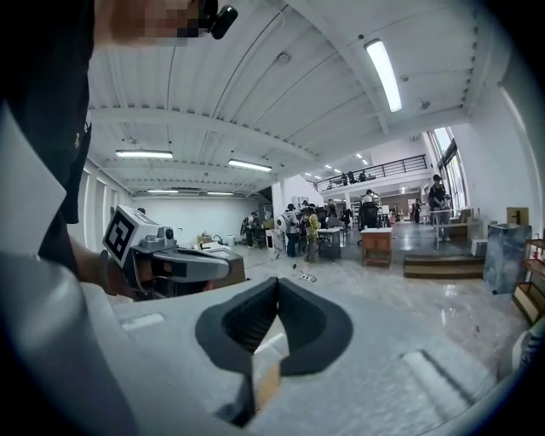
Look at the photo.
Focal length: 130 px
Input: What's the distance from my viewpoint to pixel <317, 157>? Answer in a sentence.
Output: The camera is separated from pixel <317, 157> by 333.1 cm.
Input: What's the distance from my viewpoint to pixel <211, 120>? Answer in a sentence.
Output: The camera is separated from pixel <211, 120> by 164.9 cm.
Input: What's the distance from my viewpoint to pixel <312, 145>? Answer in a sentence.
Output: The camera is separated from pixel <312, 145> by 278.9 cm.
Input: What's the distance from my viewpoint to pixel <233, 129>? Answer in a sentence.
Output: The camera is separated from pixel <233, 129> by 188.6 cm.
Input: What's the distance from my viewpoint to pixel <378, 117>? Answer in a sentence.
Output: The camera is separated from pixel <378, 117> by 152.3 cm.
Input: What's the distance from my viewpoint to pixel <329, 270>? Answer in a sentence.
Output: The camera is separated from pixel <329, 270> by 248.2 cm.
